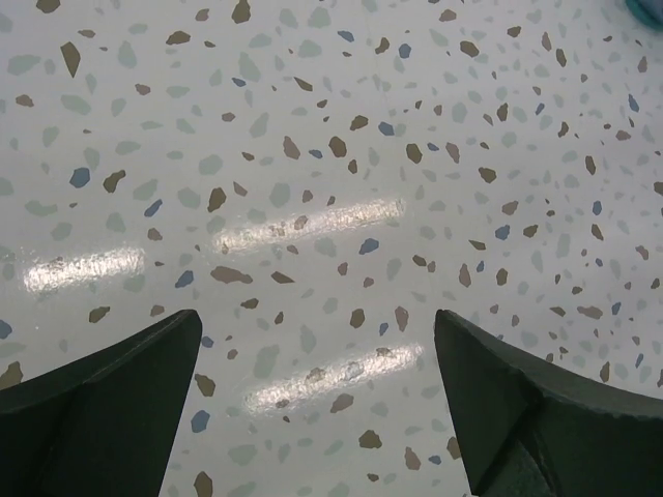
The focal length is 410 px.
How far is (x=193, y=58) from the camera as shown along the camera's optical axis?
12.58 inches

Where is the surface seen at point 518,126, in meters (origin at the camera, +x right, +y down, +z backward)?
(0.179, -0.124, -0.399)

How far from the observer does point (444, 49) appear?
1.266 ft

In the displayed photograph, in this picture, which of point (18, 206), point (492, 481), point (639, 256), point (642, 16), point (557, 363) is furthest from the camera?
point (642, 16)

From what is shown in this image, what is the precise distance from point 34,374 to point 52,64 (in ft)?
0.722

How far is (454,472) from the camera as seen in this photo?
337 millimetres

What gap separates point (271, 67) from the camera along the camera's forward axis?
1.104 ft

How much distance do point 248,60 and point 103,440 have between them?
317mm

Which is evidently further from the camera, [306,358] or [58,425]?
[306,358]

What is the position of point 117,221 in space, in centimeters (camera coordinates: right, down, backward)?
(-16.0, -2.2, -29.1)

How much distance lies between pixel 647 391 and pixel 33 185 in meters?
0.571

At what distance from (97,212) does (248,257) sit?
11.1 centimetres

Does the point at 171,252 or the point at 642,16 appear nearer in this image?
the point at 171,252

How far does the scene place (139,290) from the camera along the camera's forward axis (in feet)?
0.951

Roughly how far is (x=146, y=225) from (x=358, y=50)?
0.236 meters

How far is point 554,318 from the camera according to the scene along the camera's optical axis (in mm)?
383

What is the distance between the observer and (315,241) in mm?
329

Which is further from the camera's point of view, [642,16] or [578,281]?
[642,16]

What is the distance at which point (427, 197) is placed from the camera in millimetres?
361

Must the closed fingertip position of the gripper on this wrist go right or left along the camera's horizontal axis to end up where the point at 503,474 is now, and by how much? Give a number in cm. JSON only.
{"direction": "right", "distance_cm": 4.5}

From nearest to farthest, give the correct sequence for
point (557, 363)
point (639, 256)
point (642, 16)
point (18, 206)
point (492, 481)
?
point (492, 481)
point (18, 206)
point (557, 363)
point (639, 256)
point (642, 16)

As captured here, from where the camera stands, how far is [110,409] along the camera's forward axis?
0.088 meters

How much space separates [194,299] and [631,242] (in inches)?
17.15

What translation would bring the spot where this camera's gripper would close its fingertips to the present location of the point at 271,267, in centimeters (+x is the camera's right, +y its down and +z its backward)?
(-4.4, -1.2, -16.9)

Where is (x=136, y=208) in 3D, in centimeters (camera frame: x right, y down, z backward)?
(-14.9, -3.2, -29.5)

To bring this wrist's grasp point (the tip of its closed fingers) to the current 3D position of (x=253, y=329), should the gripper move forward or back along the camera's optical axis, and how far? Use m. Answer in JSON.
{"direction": "forward", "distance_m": 0.160}

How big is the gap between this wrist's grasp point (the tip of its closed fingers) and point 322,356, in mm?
181
